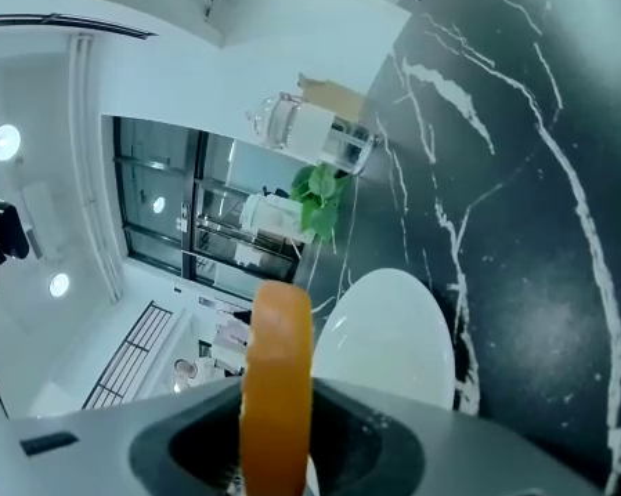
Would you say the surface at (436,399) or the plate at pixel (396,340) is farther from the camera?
plate at pixel (396,340)

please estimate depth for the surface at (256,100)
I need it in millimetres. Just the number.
2492

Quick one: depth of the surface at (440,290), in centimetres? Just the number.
9.8

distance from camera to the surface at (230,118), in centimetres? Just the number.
261.9

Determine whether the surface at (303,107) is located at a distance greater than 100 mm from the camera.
yes

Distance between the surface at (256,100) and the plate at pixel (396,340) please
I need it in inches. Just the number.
126.8

